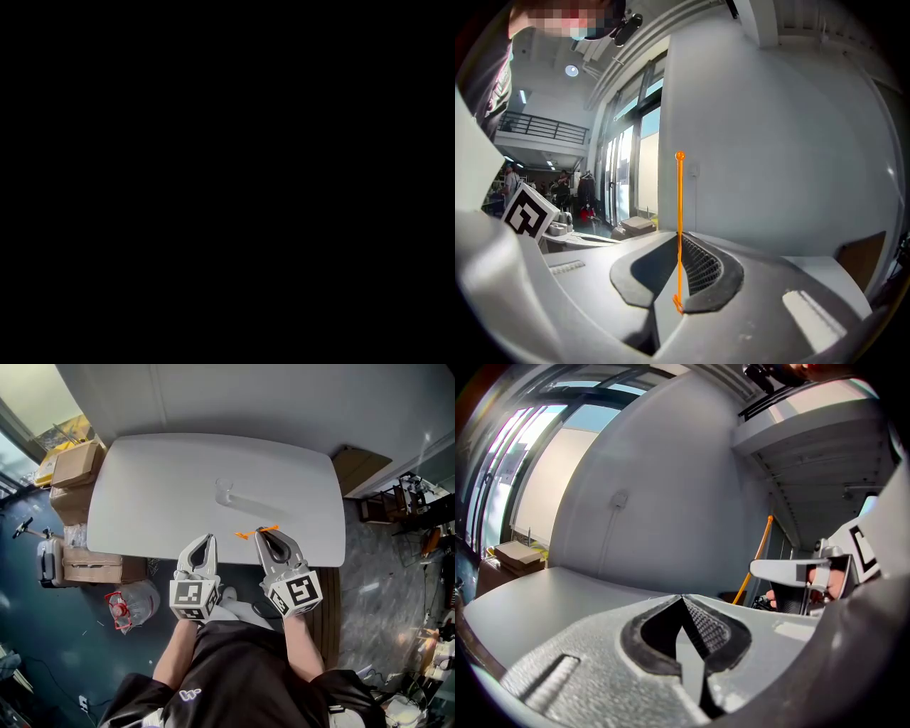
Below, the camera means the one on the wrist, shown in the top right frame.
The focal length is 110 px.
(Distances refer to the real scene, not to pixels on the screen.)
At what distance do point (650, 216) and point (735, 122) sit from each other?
1522mm

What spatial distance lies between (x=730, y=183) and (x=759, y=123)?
0.443 meters

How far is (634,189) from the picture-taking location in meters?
1.750

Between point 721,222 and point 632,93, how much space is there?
3.663 meters

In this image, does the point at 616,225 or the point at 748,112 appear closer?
the point at 748,112

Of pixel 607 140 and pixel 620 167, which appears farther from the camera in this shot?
pixel 607 140

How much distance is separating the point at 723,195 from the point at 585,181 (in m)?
3.361

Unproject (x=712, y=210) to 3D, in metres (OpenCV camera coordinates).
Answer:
(0.205, 0.211, 0.723)

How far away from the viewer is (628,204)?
172.3cm

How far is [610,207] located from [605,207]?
0.498 meters

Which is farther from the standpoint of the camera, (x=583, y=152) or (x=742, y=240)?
(x=583, y=152)

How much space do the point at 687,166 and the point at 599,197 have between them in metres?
3.220

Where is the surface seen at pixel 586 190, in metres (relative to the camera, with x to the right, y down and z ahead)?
(-2.583, 0.255, 2.303)

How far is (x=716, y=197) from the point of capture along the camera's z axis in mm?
714

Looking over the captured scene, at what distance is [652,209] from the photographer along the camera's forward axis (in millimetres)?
1502

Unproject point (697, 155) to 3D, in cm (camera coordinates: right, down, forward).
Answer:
(11.5, -19.4, 80.6)

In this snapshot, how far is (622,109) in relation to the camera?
8.407ft

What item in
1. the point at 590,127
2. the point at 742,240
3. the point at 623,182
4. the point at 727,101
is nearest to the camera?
the point at 742,240

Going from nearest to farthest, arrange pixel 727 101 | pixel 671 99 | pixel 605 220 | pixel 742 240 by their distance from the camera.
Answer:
pixel 742 240, pixel 727 101, pixel 671 99, pixel 605 220

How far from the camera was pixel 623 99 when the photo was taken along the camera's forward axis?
2676 mm

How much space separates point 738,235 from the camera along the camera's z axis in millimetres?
607

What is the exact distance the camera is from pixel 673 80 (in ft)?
3.269

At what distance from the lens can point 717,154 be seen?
721mm
